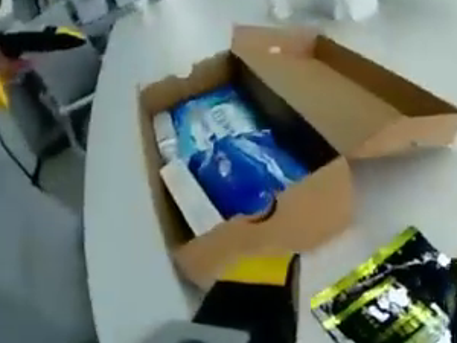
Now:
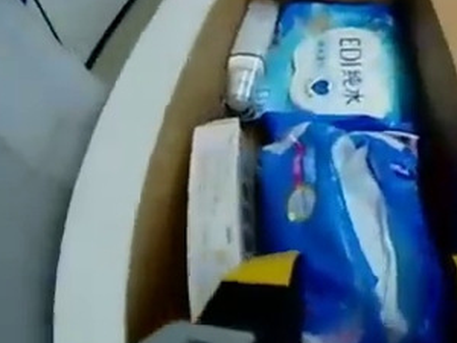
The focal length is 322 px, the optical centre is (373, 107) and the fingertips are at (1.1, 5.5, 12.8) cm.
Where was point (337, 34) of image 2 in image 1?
[208, 113]
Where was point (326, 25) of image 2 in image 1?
[200, 111]
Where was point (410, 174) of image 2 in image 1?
[273, 139]
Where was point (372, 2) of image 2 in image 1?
[220, 87]
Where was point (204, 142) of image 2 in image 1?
[168, 175]
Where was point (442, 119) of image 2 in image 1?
[279, 114]
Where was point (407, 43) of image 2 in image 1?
[249, 97]
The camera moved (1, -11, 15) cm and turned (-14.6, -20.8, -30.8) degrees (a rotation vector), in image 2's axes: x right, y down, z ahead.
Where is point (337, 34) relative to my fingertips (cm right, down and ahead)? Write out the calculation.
Match in image 1: (208, 113)
Lens distortion: too large to triangulate
Estimated depth ≈ 29.4 cm
Right of the camera ≈ -3.4 cm
Down from the camera ≈ -6.8 cm
Offset = (right, down, depth) - fingertips = (-3.4, -6.8, 29.4) - (1.1, 5.5, 12.8) = (-4.5, -12.3, 16.6) cm
Between the fingers? no
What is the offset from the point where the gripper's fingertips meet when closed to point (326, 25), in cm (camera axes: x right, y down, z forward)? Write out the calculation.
Match in image 1: (200, 111)
Lens distortion: too large to triangulate
Estimated depth ≈ 29.4 cm
Right of the camera ≈ -4.4 cm
Down from the camera ≈ -7.8 cm
Offset = (right, down, depth) - fingertips = (-4.4, -7.8, 29.4) - (1.1, 5.5, 12.8) = (-5.5, -13.3, 16.6) cm
Between the fingers? no
